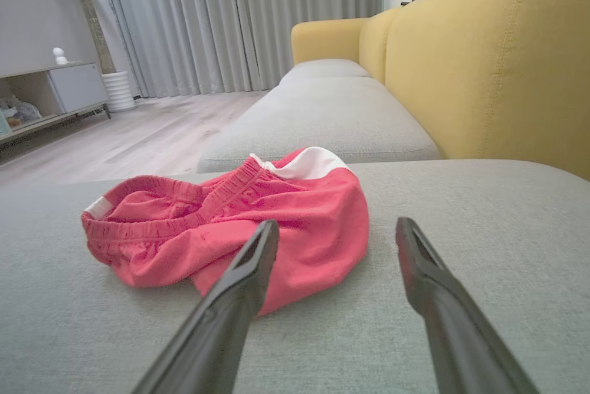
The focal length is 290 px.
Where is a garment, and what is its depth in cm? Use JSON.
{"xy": [169, 227], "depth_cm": 23.6}
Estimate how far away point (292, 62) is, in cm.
337.7
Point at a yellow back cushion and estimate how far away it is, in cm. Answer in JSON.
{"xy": [520, 46], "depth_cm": 48.8}
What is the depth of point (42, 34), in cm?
227.1
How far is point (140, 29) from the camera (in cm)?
317.3
